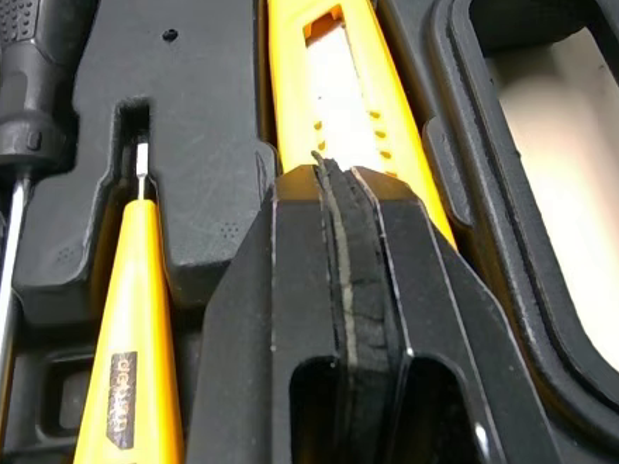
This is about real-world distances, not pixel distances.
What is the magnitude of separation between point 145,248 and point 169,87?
0.04 m

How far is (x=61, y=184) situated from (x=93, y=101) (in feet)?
0.07

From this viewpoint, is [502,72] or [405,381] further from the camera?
[502,72]

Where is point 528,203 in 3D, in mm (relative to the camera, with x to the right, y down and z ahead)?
(37, -5, 93)

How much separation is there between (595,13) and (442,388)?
90 millimetres

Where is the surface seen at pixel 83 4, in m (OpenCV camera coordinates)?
(-0.054, -0.055, 0.128)

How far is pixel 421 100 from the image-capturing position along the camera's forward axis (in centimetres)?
11.1

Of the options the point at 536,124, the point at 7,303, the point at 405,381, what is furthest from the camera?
the point at 536,124

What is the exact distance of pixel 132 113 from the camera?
0.12 m

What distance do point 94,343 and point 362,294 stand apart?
0.225 ft

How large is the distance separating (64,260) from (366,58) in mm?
73

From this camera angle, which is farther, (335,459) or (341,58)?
(341,58)

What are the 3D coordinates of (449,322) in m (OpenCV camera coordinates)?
(0.015, 0.010, 0.061)

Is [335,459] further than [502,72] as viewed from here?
No

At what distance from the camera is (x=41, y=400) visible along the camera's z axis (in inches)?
4.13

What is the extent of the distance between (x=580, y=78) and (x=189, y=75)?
0.320ft

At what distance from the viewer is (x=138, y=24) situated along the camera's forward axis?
12.5 centimetres

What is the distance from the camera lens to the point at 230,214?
10.3cm

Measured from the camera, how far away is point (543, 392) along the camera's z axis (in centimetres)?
8.2

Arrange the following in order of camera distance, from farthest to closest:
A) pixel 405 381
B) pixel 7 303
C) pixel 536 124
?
pixel 536 124 > pixel 7 303 > pixel 405 381

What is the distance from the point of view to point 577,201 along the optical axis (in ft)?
0.42

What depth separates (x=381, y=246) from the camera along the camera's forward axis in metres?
0.07

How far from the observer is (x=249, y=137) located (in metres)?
0.11
